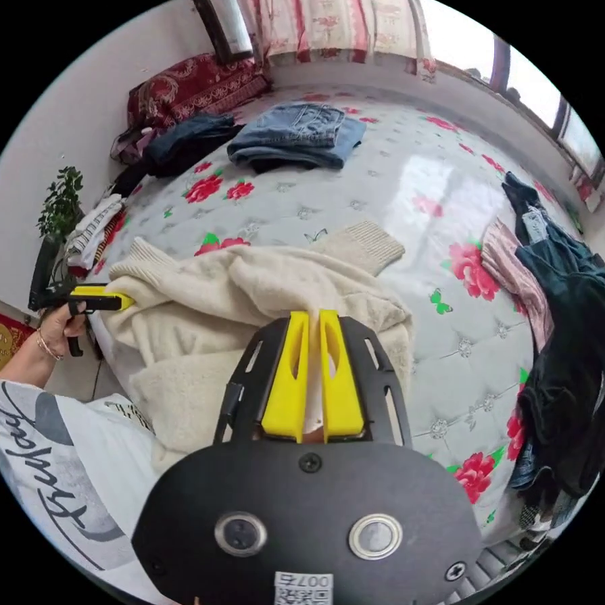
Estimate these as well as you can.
In terms of depth, which comes first from the camera: the point at <272, 447> or the point at <214, 172>?
Answer: point at <272, 447>
What's the distance from my viewpoint to the point at <428, 354> in centimeters?
Answer: 28.5
How far away from the viewer does the point at <403, 272> sit in centimeters?
Answer: 33.7
